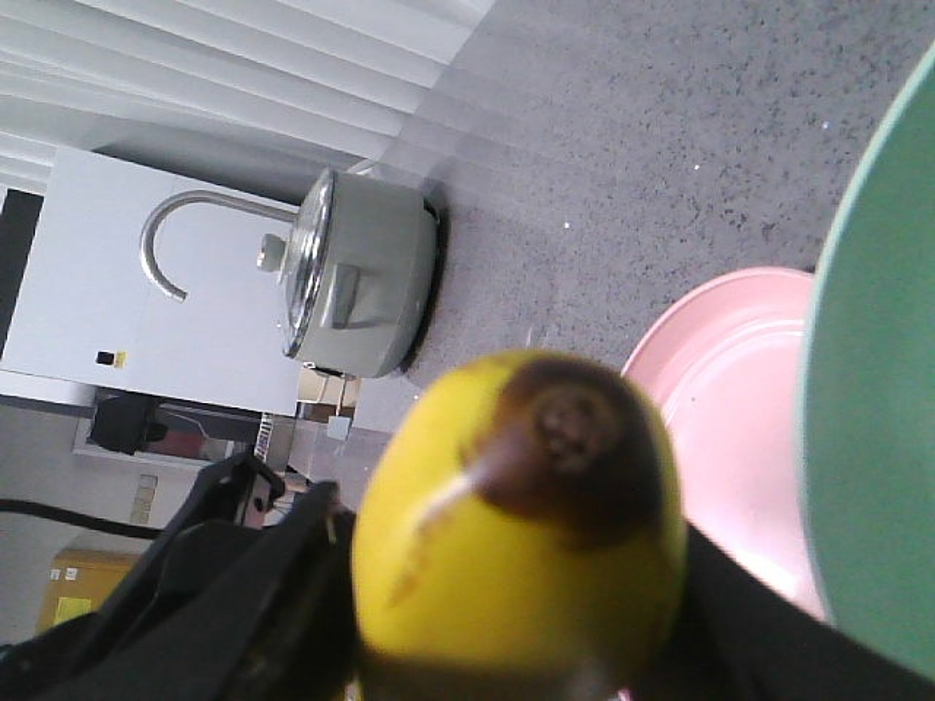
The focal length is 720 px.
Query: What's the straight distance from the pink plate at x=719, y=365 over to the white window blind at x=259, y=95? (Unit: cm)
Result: It comes to 115.5cm.
